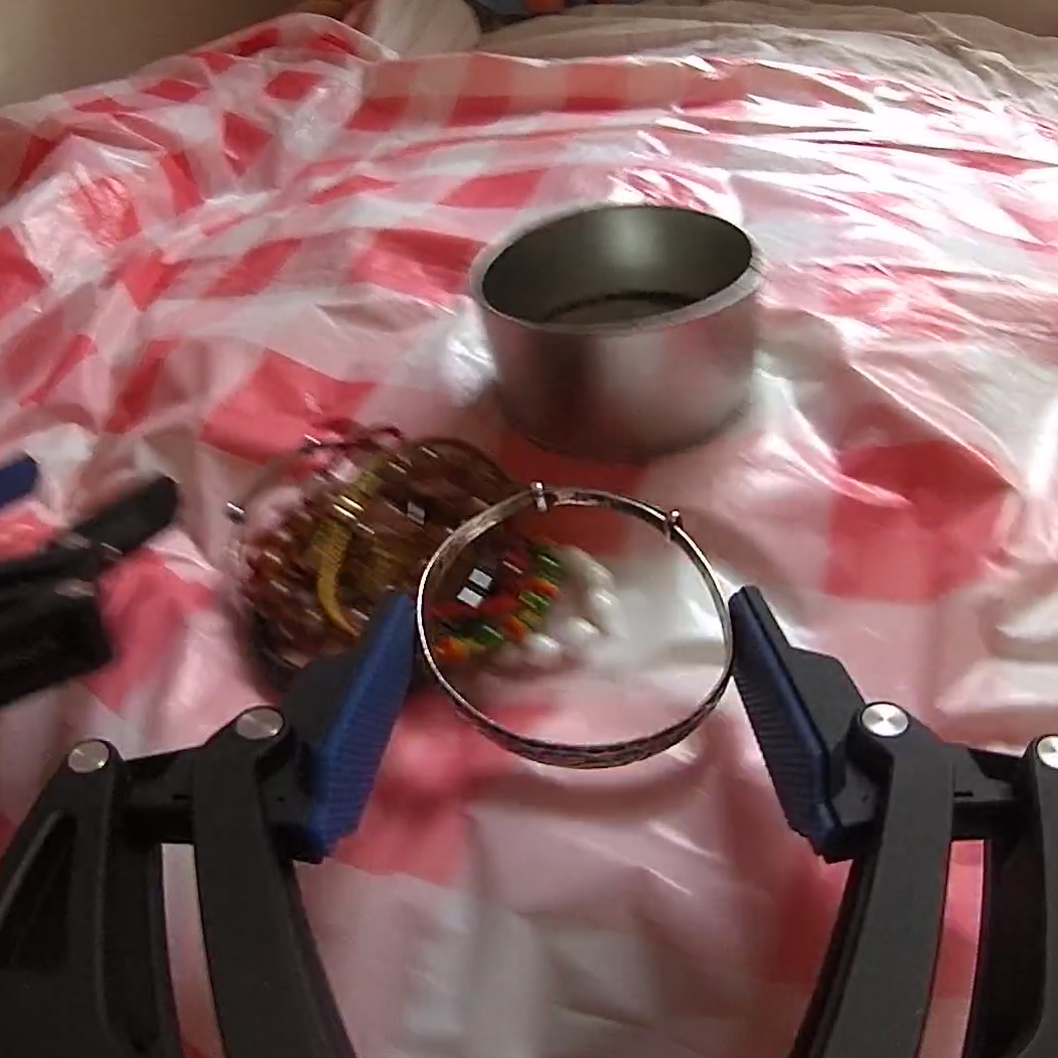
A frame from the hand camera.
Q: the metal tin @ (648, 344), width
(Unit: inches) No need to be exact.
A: ~3 in
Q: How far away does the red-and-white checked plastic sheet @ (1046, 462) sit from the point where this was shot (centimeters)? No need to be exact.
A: ~16 cm
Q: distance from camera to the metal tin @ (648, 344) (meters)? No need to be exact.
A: ~0.17 m
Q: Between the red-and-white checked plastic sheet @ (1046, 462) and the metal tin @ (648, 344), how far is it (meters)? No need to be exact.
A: ~0.14 m
